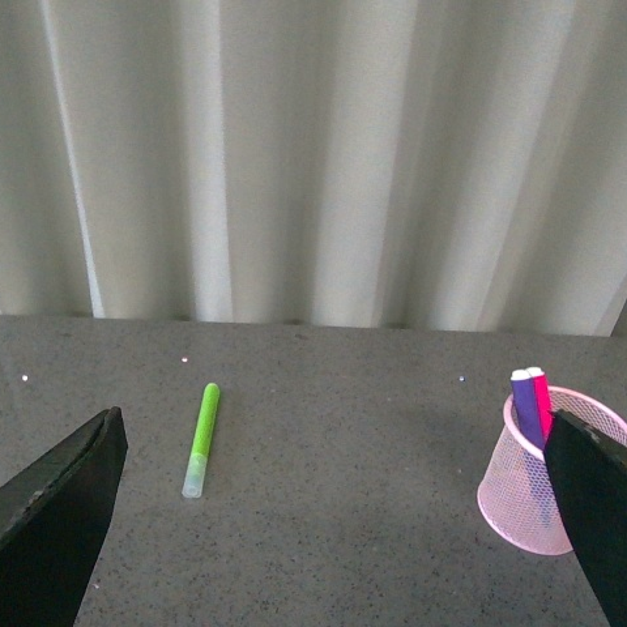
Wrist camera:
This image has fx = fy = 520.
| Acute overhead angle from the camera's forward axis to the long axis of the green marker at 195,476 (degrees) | 3 degrees |
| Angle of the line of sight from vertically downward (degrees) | 59 degrees |
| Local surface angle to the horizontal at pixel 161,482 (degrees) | 0 degrees |
